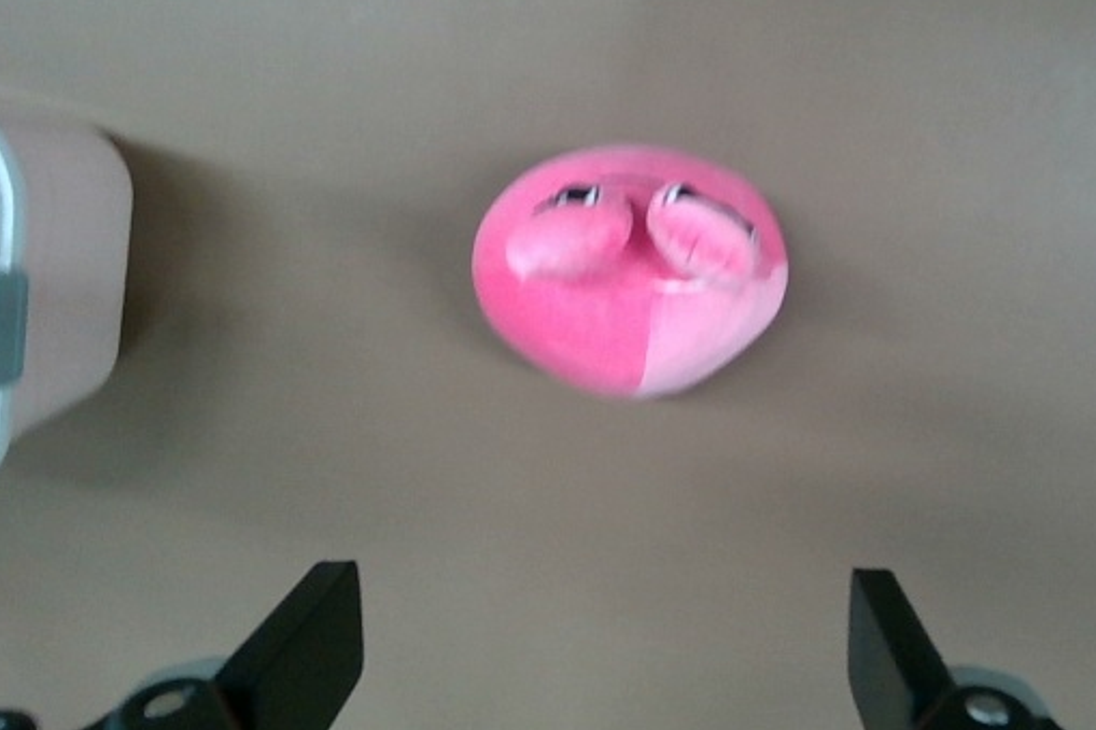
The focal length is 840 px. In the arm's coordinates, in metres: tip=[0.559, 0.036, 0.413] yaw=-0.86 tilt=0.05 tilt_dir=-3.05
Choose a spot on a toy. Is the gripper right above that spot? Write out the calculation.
Toy: pixel (631, 296)
Spot straight below the gripper: (656, 323)
Offset right in the image: about -0.012 m
Offset up in the image: about 0.014 m
Image right, in the arm's axes = (cos(yaw), sin(yaw)) = (cos(-0.86), sin(-0.86)) = (0.652, -0.758)
Image up, in the arm's axes = (-sin(yaw), cos(yaw)) = (0.758, 0.652)
Move = offset right * image right + offset up * image up = -0.012 * (0.652, -0.758) + 0.014 * (0.758, 0.652) = (0.003, 0.018) m
New position = tip + move = (0.559, 0.036) + (0.003, 0.018) = (0.562, 0.054) m
Distance to move = sqrt(0.003^2 + 0.018^2) = 0.018 m
Lined up (within 0.02 m)? 0.018 < 0.02, so yes
